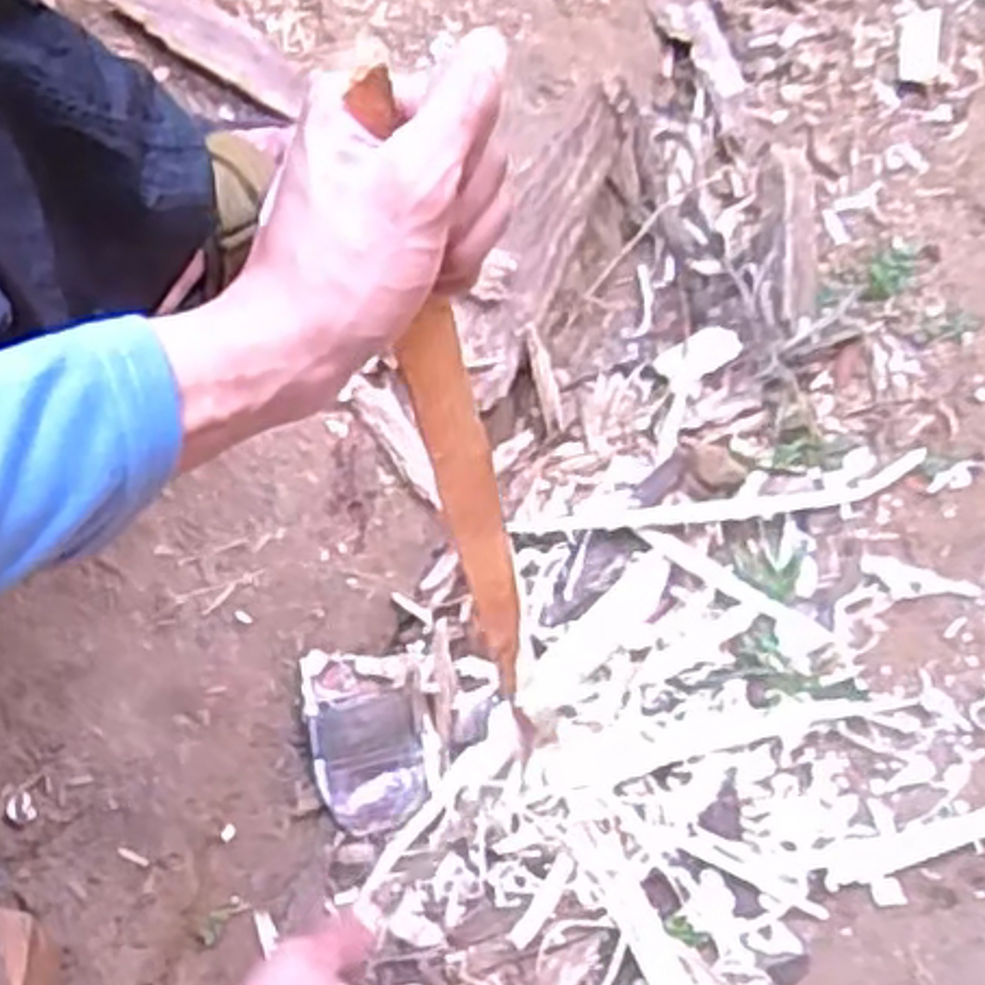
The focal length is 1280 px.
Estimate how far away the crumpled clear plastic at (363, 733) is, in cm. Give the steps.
Edges: (356, 655), (367, 838)
Physical size ~ 10.8 cm
Apparent size = sqrt((367 - 356)**2 + (838 - 655)**2) = 183 px
Distance from the camera = focal length * physical size / apparent size = 1280 * 10.8 / 183 = 75.5 cm
